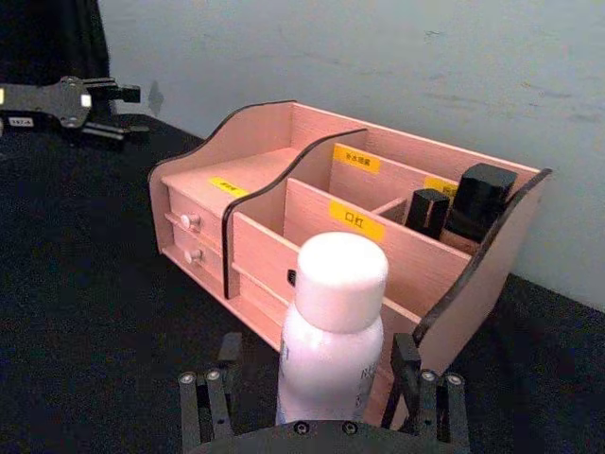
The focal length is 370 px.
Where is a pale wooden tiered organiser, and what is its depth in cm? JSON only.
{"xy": [278, 141], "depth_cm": 44.3}
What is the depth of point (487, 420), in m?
0.244
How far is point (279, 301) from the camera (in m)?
0.274
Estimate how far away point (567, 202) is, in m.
0.357
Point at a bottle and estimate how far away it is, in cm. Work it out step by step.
Pixel: (333, 323)
Endpoints: (283, 326), (382, 333)
Size in the image = √((382 - 283)² + (333 - 326)²) = 99 px
Real size ≈ 4.1 cm
Depth = focal length · real size / size in the image = 370 · 4.1 / 99 = 15.3 cm
